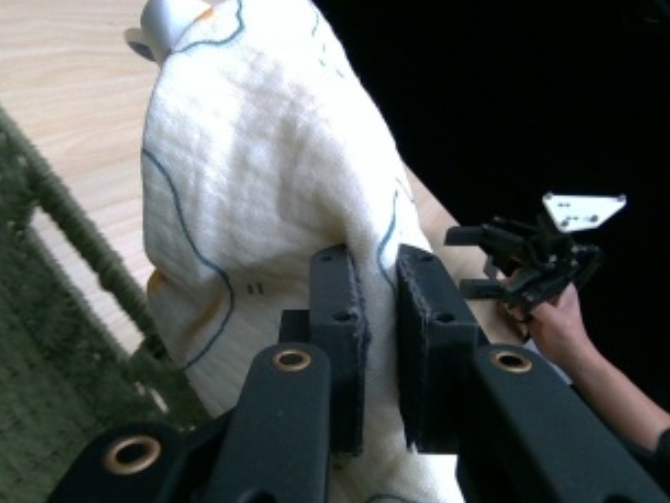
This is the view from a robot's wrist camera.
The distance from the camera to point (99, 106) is 15.4 inches.
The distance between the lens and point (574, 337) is 21.3 inches.
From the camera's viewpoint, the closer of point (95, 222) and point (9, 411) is point (9, 411).
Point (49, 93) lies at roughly 14.5 inches from the camera.
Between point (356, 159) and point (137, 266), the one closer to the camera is point (356, 159).
